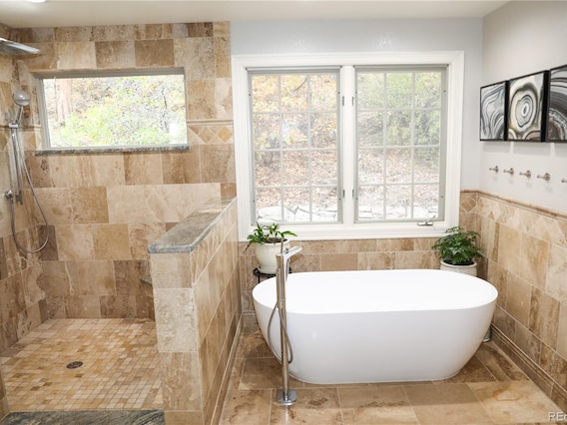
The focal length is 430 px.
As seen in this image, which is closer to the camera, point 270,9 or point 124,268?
point 270,9

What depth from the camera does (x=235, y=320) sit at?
326 centimetres

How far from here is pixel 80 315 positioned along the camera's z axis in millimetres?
3852

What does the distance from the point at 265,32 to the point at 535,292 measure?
267 centimetres

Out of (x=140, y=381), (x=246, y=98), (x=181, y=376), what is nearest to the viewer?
(x=181, y=376)

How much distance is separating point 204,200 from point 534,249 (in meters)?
2.44

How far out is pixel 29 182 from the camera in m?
3.57

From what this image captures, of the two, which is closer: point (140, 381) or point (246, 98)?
point (140, 381)

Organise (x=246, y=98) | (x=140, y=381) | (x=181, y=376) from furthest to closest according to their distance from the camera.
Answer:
(x=246, y=98), (x=140, y=381), (x=181, y=376)

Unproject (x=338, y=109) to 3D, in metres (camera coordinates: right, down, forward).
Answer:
(0.45, -0.85, 3.51)

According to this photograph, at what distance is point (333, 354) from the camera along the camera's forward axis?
260 cm

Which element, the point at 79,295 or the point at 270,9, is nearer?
the point at 270,9

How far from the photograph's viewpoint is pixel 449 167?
350 cm

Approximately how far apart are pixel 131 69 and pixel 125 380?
2.35m

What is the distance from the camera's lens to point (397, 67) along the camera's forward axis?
3.44m

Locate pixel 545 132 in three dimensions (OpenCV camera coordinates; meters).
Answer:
(1.54, -0.47, 2.49)

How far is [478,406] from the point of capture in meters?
2.47

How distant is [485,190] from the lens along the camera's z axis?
3375mm

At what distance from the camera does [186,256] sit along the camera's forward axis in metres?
1.81

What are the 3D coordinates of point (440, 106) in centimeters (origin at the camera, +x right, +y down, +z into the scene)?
(129, -87, 350)

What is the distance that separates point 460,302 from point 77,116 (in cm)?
339

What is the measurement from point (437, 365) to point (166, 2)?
9.59ft

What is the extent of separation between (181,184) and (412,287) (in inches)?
79.6
